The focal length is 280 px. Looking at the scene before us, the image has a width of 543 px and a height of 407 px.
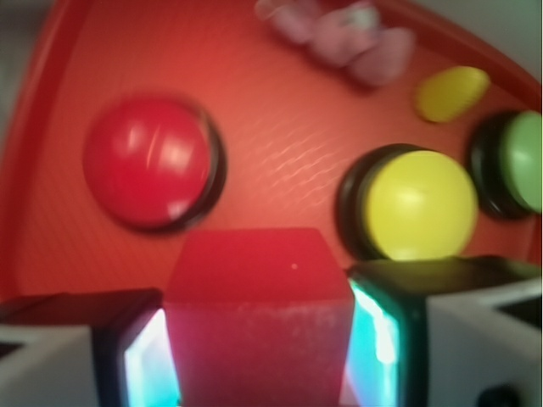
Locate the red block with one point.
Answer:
(259, 315)

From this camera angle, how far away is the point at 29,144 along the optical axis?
0.572 ft

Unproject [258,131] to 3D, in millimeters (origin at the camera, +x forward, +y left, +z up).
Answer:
(194, 0, 53)

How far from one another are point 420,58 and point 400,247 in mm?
148

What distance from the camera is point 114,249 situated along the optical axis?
0.607ft

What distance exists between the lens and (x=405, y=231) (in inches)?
6.40

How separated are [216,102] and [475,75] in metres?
0.16

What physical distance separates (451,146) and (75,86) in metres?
0.28

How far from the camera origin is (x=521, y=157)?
0.17 meters

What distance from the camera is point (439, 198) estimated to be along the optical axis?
0.535 feet

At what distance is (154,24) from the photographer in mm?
187

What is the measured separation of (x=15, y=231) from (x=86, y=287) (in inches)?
2.41

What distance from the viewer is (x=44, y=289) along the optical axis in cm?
18.1

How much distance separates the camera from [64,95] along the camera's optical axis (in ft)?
0.59

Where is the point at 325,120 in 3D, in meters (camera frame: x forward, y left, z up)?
(0.198, -0.048, 0.062)
